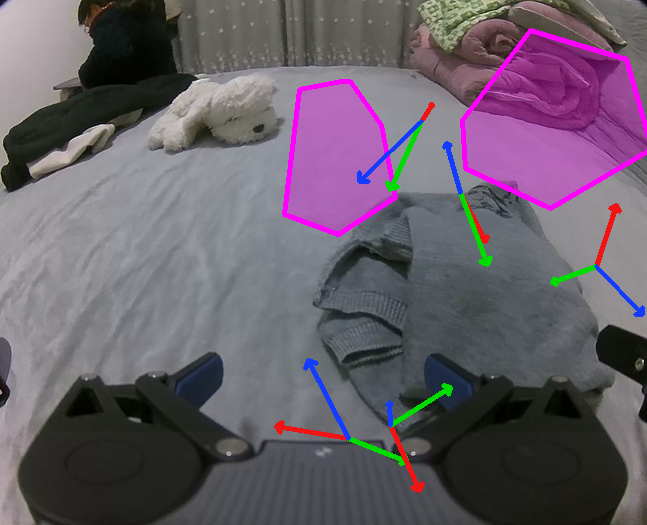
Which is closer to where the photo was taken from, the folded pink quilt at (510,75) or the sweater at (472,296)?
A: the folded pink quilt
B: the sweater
B: the sweater
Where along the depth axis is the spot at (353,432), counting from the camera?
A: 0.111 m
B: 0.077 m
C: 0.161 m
C: 0.161 m
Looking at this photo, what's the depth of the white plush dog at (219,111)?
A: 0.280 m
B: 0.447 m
B: 0.447 m
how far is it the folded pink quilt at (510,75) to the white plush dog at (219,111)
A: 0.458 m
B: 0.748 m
B: 0.748 m
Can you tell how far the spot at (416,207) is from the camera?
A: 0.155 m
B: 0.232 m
B: 0.232 m
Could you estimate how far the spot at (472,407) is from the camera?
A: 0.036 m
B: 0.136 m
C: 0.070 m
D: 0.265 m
C: 0.070 m
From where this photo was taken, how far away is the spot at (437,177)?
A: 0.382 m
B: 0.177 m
A: 0.382 m
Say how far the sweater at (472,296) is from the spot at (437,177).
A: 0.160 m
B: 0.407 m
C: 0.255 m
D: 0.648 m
C: 0.255 m
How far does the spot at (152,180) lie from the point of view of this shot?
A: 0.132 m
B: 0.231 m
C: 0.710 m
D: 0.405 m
D: 0.405 m
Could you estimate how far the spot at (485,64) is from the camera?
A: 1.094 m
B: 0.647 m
B: 0.647 m
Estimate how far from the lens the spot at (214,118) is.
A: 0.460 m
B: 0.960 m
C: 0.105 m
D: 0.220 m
A: 0.460 m
